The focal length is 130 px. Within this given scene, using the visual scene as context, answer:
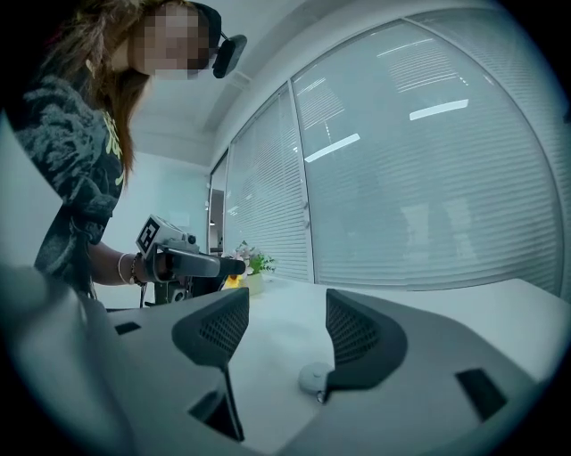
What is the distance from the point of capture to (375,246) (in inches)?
16.96

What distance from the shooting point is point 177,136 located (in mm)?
1850

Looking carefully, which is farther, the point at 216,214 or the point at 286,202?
the point at 216,214

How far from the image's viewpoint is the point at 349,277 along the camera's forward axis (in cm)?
48.3

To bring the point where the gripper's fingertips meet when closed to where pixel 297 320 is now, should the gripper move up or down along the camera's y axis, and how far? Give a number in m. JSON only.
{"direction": "down", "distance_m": 0.170}

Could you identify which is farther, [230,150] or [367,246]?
[230,150]

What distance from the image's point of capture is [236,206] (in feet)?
3.965

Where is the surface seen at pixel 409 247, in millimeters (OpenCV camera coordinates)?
(412, 69, 350)

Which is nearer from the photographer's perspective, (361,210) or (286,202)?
(361,210)

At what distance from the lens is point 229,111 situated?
1899 millimetres

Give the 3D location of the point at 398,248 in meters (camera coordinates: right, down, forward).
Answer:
(0.385, 0.073, 0.374)

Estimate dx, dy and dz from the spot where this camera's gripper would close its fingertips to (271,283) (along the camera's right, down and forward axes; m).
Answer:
(-0.056, 0.216, 0.492)

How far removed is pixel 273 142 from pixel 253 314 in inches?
40.94

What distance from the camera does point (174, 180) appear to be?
1787 mm

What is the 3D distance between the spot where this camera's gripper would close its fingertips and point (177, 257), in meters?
0.148

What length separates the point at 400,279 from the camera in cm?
35.7

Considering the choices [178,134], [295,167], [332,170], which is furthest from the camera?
[178,134]

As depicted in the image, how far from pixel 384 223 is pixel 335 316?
1.532 ft

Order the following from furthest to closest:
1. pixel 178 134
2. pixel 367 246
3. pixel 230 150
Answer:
pixel 178 134 > pixel 230 150 > pixel 367 246

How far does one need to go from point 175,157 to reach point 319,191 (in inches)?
104.17

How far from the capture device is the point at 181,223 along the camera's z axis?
1.803 metres

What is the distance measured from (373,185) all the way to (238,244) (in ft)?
3.467

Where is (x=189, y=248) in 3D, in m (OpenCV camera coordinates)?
(-0.183, 0.043, 0.223)

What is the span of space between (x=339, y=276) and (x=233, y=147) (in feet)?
5.865

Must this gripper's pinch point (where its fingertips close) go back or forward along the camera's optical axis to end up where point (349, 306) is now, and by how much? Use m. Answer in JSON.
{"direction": "back", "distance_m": 0.040}

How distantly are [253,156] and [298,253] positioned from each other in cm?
92.2

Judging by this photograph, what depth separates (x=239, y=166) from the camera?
1.264 metres
